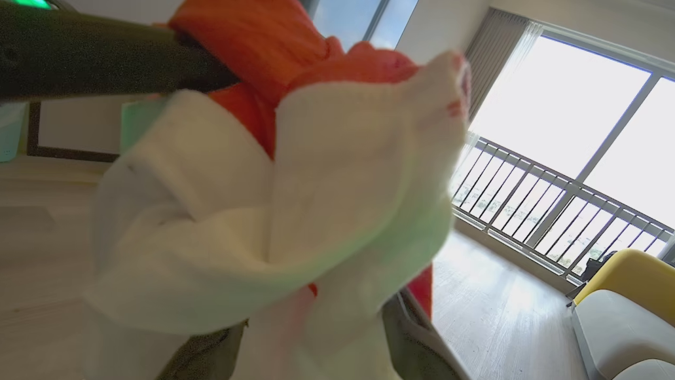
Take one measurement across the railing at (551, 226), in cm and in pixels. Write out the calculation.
Actual size ~ 81.8 cm
Edge pixels: (535, 260), (574, 181)
Apparent size = sqrt((574 - 535)**2 + (260 - 181)**2) = 88 px
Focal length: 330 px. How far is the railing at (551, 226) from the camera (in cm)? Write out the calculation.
Depth = focal length * actual size / apparent size = 330 * 81.8 / 88 = 306.8 cm
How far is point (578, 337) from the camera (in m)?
1.901
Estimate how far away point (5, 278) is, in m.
0.714
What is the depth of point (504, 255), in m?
3.223
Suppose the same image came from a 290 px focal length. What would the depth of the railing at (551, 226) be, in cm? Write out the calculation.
Depth = focal length * actual size / apparent size = 290 * 81.8 / 88 = 269.6 cm
